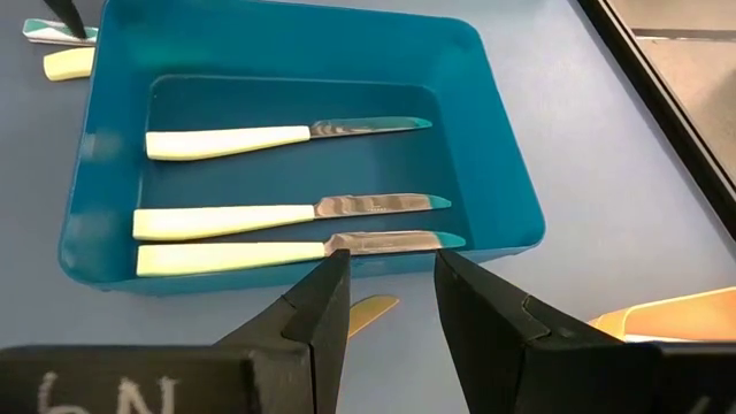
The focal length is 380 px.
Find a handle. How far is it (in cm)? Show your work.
Position in the image: (190, 145)
Endpoints: (146, 147), (307, 139)
Apparent size = sqrt((307 - 146)^2 + (147 - 139)^2) = 161 px
Physical size: about 10.9 cm
Distance = focal length * physical size / apparent size = 380 * 10.9 / 161 = 25.7 cm
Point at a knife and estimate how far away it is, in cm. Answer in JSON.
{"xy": [198, 258], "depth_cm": 22.6}
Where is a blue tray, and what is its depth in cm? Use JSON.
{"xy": [213, 63], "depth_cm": 28.5}
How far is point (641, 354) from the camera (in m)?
0.04
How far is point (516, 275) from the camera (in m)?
0.29
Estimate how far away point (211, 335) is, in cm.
22.3
